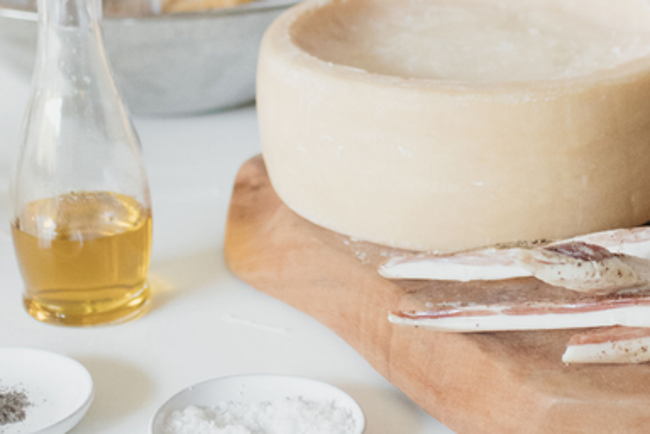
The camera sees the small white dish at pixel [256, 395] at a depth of 33.4 inches.
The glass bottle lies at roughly 36.1 inches from the camera.
